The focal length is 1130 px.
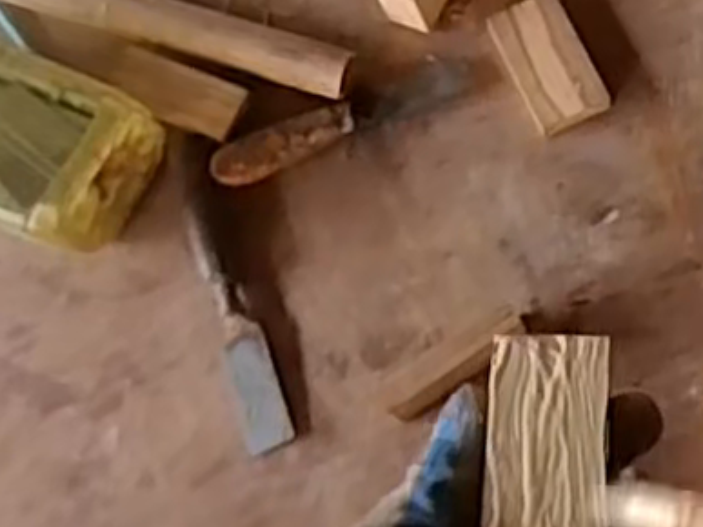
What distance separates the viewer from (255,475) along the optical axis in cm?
65.6

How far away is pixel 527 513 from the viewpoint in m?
0.413

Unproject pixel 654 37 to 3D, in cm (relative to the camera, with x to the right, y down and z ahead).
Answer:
(18.1, -13.6, 66.0)

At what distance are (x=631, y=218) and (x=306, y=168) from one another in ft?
0.629

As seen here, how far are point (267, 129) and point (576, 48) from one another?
0.185 metres

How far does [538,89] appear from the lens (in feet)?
2.172

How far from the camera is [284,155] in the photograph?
2.241ft

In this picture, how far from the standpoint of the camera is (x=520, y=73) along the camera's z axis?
0.667 metres

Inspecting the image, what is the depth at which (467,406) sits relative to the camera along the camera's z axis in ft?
1.434

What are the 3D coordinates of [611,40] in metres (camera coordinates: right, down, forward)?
(0.154, -0.133, 0.663)

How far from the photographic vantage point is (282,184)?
2.251ft

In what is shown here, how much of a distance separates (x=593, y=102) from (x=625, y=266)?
99 millimetres

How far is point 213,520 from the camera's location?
65.7cm

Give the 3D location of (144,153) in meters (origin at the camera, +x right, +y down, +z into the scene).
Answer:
(-0.112, -0.065, 0.694)

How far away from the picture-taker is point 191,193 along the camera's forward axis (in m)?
0.689
